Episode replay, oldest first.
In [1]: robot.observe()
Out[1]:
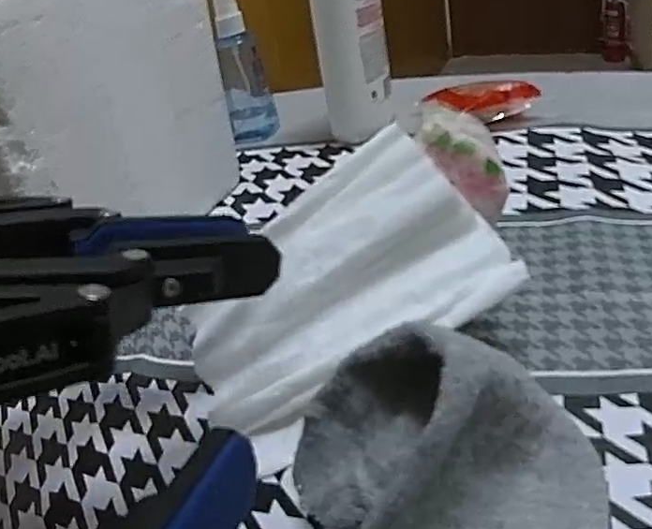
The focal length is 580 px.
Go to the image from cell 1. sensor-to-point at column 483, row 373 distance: 4.6 in
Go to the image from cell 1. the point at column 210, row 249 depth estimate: 6.1 in
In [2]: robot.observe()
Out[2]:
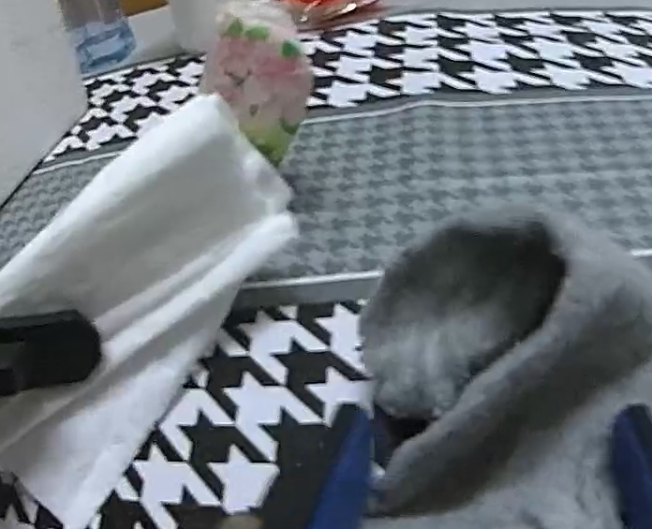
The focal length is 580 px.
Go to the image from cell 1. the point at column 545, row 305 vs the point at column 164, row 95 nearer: The point at column 545, row 305
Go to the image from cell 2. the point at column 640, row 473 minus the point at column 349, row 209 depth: -4.7 in
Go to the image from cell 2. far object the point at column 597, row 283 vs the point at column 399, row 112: The point at column 399, row 112
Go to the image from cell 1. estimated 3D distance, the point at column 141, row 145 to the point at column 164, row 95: 1.3 in
